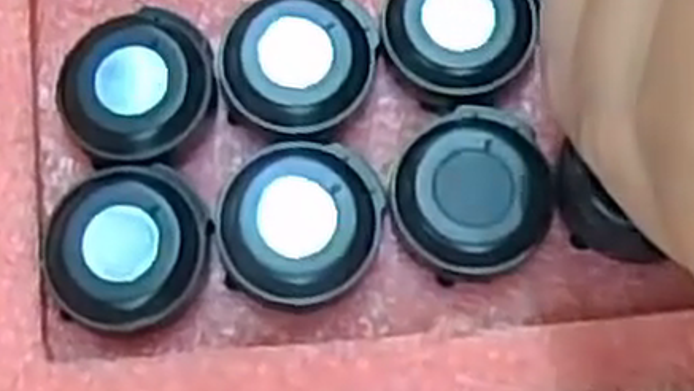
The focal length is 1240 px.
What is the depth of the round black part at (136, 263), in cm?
22.6
